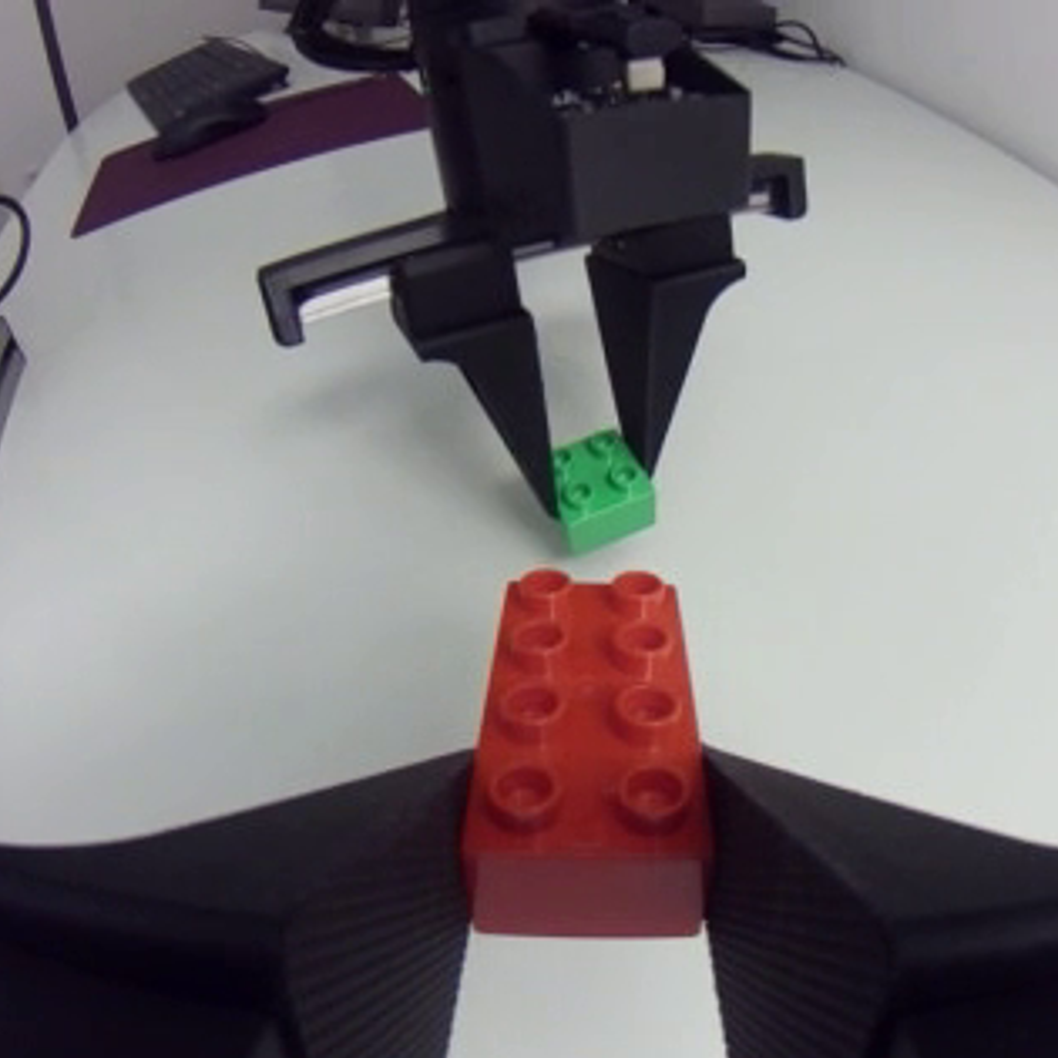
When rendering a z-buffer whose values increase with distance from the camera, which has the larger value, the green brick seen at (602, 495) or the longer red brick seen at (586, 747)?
the green brick
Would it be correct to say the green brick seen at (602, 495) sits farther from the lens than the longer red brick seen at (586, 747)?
yes
